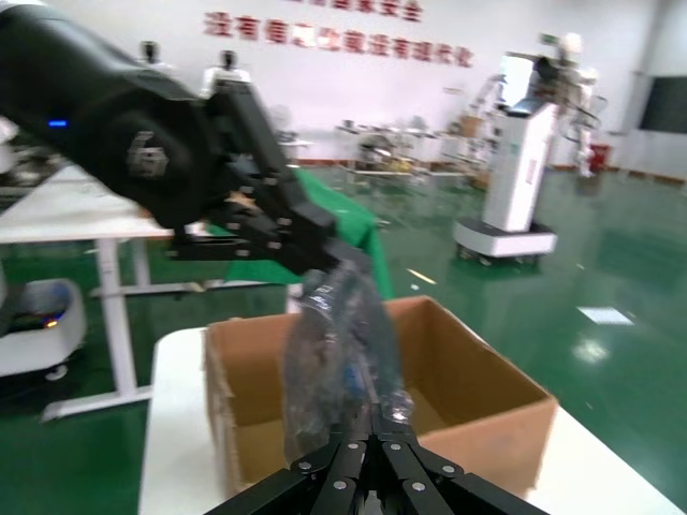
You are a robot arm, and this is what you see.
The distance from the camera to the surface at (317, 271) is 23 cm.
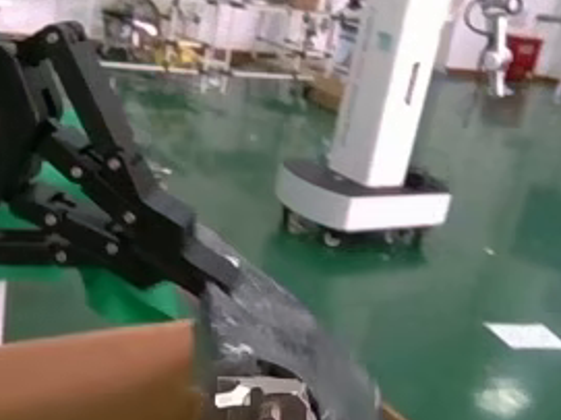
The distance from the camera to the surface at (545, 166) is 534 cm.
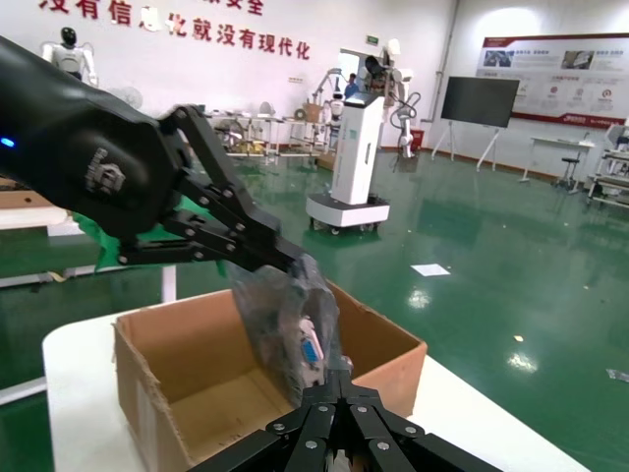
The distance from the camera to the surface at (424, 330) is 209 cm.
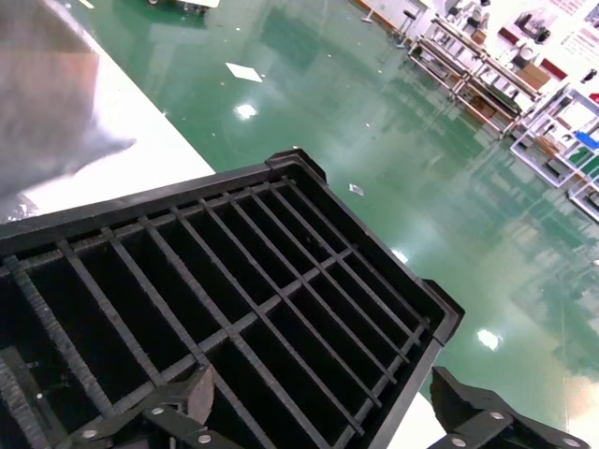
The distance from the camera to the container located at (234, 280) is 38 cm.
